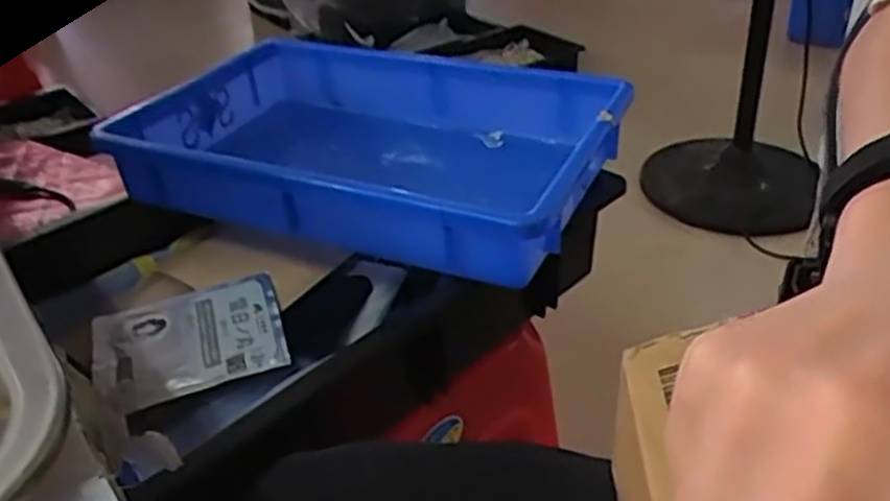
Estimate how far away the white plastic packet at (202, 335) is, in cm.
55.6
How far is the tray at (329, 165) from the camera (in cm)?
63.1
